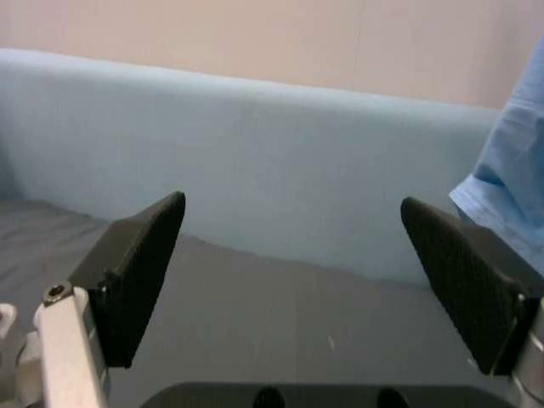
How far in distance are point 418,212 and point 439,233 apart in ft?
0.05

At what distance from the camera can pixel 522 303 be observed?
0.242ft

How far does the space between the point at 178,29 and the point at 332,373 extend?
0.82 m

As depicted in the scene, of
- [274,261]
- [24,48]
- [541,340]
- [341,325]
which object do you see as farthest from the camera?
[24,48]

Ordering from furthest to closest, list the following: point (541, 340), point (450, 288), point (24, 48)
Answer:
point (24, 48) → point (450, 288) → point (541, 340)

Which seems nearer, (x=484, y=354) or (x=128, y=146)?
(x=484, y=354)

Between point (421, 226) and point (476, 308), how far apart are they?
0.03 metres

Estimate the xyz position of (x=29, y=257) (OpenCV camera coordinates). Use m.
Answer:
(-0.533, 0.084, 0.610)

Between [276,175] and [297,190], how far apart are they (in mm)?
68

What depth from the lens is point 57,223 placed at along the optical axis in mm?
777

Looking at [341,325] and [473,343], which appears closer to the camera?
[473,343]

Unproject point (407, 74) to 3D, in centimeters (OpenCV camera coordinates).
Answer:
(39.1, -28.1, 76.6)

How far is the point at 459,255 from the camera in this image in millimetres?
95

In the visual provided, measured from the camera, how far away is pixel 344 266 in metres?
0.80

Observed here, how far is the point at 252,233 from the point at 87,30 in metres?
0.74

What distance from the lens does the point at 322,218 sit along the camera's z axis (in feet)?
2.57

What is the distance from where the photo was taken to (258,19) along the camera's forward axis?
79.5 cm

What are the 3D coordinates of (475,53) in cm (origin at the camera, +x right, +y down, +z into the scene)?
(55.1, -30.8, 72.1)

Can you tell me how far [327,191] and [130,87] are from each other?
61.2cm

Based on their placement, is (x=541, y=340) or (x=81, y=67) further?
(x=81, y=67)

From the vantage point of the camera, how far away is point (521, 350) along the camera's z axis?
78mm

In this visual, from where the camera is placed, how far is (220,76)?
80.2 centimetres

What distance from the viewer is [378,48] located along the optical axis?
761 mm
